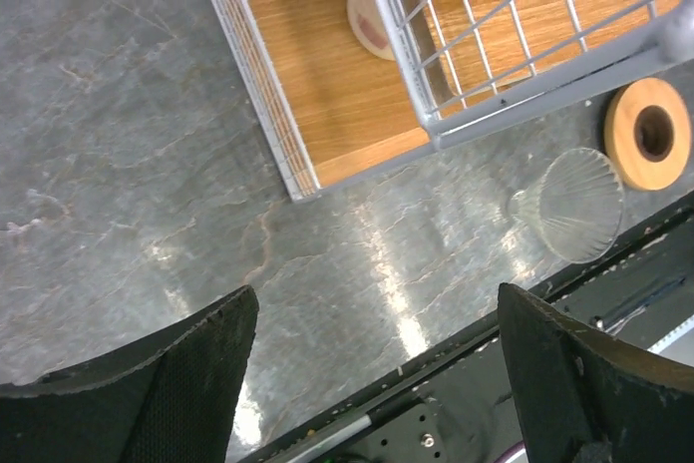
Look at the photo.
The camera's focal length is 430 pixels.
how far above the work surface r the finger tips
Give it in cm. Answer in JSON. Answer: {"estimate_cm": 21.4}
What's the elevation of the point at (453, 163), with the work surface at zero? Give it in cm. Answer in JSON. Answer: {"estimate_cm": 0.0}
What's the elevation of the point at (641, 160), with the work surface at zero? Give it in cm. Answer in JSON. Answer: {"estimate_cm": 2.6}
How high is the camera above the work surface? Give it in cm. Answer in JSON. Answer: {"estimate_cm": 35.3}
